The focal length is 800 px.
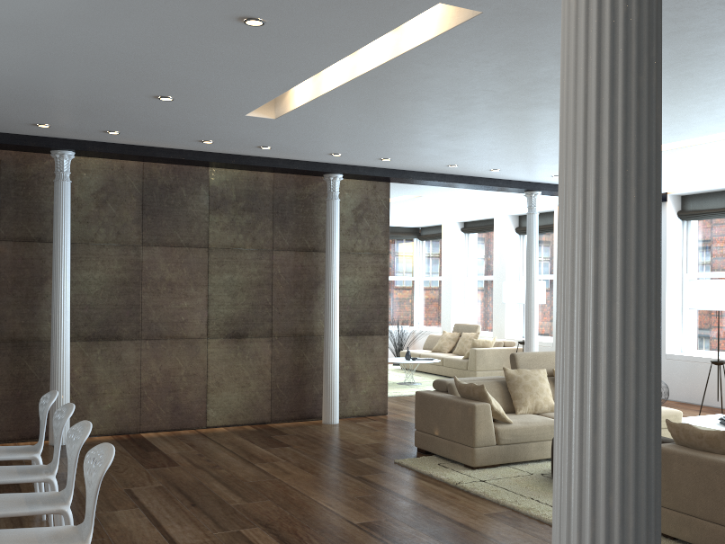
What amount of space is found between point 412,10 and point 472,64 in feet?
3.44

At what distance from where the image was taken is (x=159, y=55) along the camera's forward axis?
16.4 ft

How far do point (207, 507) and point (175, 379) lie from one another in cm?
322

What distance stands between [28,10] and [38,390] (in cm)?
488

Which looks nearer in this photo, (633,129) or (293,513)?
(633,129)

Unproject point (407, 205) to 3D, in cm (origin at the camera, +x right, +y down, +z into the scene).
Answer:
(77, -113, 1355)

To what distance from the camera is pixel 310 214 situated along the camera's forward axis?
9.46 m

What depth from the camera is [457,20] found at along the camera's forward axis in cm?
433

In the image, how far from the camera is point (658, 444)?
1.26 m

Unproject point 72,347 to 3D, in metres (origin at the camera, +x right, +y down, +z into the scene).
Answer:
(-2.97, 0.78, 8.24)

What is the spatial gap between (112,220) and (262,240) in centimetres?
165

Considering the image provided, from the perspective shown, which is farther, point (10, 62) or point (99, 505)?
point (99, 505)

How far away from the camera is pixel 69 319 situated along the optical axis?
315 inches

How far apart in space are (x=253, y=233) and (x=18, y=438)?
3231 millimetres

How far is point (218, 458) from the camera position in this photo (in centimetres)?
732

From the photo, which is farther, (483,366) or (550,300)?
(550,300)

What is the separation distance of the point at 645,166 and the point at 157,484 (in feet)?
19.0

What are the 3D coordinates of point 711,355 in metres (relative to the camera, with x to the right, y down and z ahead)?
(4.95, 1.19, 11.19)

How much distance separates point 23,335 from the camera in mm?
8038

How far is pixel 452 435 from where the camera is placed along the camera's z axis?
278 inches

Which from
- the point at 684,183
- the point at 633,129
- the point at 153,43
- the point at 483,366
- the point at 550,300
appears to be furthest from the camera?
the point at 550,300

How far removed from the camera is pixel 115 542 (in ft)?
16.0

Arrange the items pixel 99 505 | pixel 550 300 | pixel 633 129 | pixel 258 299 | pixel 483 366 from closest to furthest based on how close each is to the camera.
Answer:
pixel 633 129
pixel 99 505
pixel 258 299
pixel 483 366
pixel 550 300
